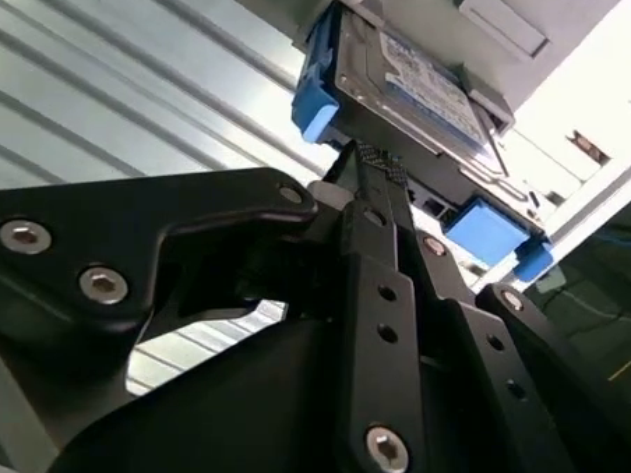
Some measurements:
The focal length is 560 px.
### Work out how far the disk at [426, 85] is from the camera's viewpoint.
about 25.3 centimetres

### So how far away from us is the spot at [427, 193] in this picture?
about 20.6 centimetres

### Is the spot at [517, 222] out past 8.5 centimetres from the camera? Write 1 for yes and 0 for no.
1

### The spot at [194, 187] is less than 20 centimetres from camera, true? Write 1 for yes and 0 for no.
1

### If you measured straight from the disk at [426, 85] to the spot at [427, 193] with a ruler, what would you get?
about 7.2 centimetres

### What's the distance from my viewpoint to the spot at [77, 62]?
about 34.7 centimetres

